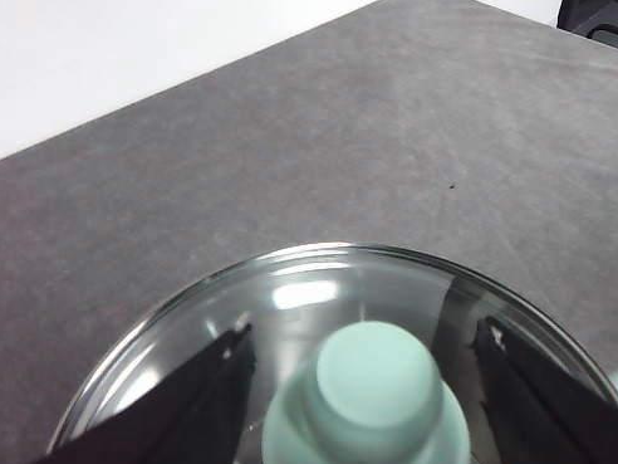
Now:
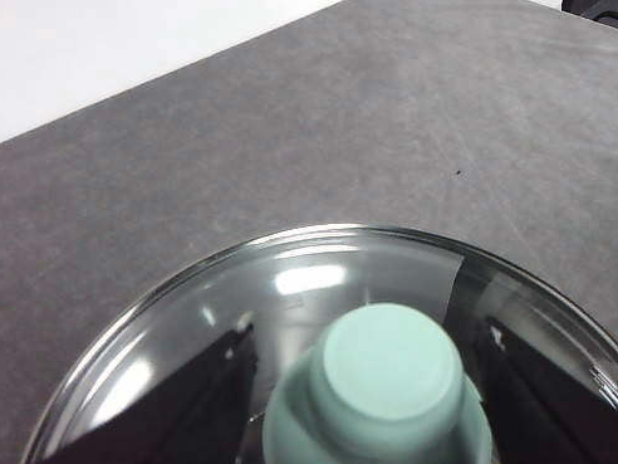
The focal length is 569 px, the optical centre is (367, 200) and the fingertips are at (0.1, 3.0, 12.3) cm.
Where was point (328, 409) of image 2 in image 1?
[321, 417]
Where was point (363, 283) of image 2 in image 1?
[357, 298]
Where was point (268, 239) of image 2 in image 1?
[268, 257]
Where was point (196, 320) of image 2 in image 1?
[200, 332]
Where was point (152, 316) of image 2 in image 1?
[160, 329]
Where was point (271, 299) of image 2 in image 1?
[270, 313]
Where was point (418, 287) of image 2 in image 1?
[409, 303]
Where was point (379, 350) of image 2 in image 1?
[369, 368]
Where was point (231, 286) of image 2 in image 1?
[233, 300]
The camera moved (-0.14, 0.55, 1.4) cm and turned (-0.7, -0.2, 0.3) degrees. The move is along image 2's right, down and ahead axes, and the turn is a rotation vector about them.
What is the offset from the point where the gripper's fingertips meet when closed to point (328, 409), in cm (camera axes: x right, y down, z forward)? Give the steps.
Same point in image 1: (321, 417)
Lens distortion: small
Corrected for the turn = (321, 417) rotated by (0.7, 0.2, -0.3) degrees = (324, 409)
Shift in x = 324 − 328 = -4 px, too small to triangulate
Depth ≈ 10.4 cm
Right of the camera = (x − centre x) × depth ÷ focal length = (328 − 367) × 10.4 ÷ 569 = -0.7 cm
Down from the camera = (y − centre y) × depth ÷ focal length = (409 − 200) × 10.4 ÷ 569 = 3.8 cm
Offset = (right, down, depth) − fingertips = (-0.7, 3.8, 10.4) − (0.1, 3.0, 12.3) = (-0.8, 0.8, -1.9) cm
Would closing now pinch that exact spot? yes
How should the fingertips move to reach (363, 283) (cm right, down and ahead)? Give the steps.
Same point in image 1: (357, 298)
Lens distortion: small
Corrected for the turn = (357, 298) rotated by (0.7, 0.2, -0.3) degrees = (359, 291)
Shift in y = 291 − 283 = 8 px, too small to triangulate
Depth ≈ 19.3 cm
Right of the camera = (x − centre x) × depth ÷ focal length = (363 − 367) × 19.3 ÷ 569 = -0.1 cm
Down from the camera = (y − centre y) × depth ÷ focal length = (283 − 200) × 19.3 ÷ 569 = 2.8 cm
Offset = (right, down, depth) − fingertips = (-0.1, 2.8, 19.3) − (0.1, 3.0, 12.3) = (-0.2, -0.2, 7.0) cm
Would closing now pinch that exact spot? no
